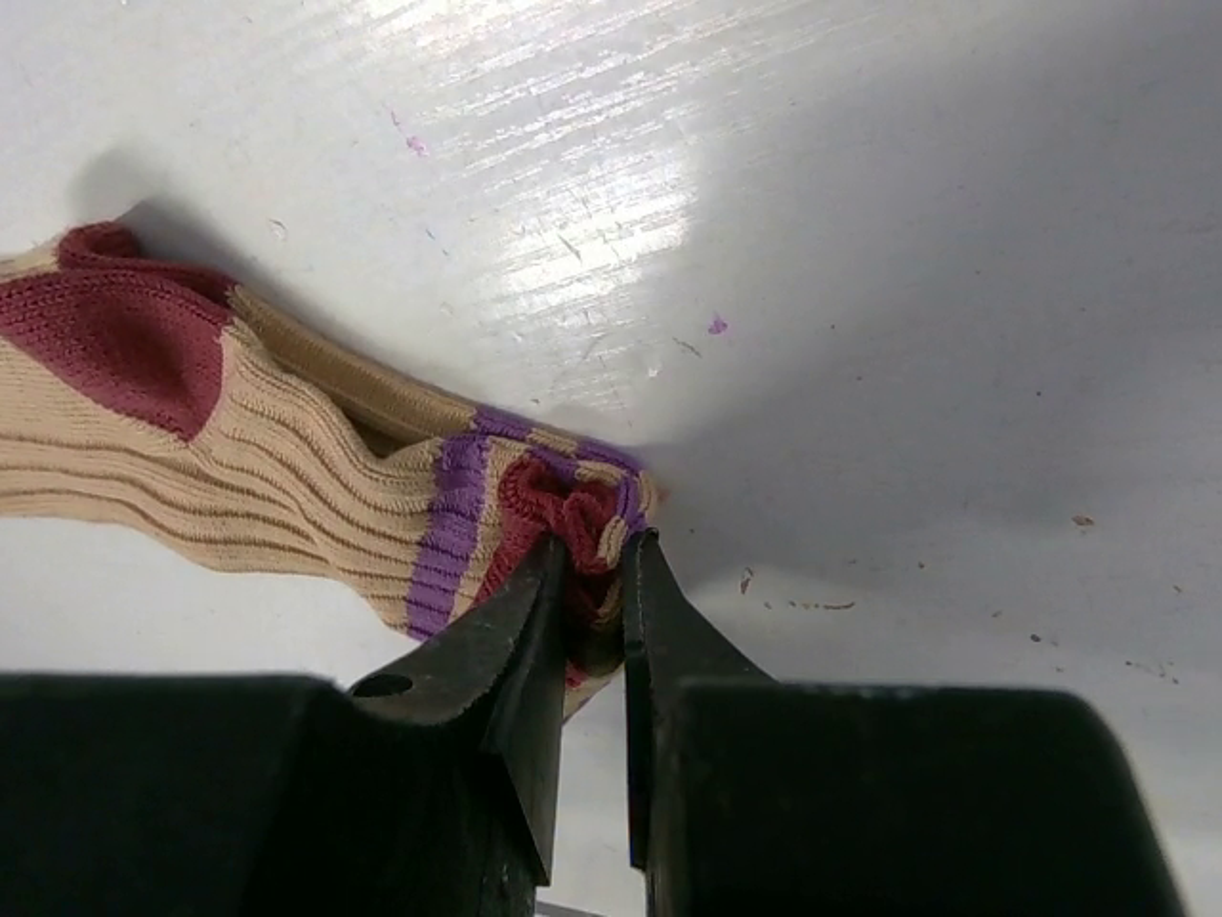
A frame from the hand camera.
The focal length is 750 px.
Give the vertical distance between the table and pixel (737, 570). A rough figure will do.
0 millimeters

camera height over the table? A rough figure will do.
101 millimeters

